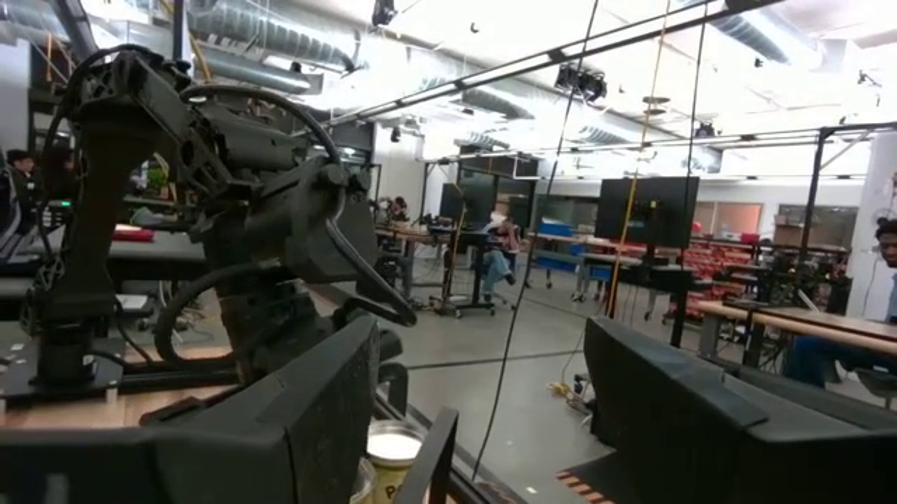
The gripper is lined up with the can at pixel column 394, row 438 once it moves 5.6 centimeters to the left and 23.5 centimeters down.
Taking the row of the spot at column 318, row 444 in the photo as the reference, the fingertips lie above it.
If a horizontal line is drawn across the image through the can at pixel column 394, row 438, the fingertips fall above it.
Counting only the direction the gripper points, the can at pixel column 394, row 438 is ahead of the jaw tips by 21.7 centimeters.
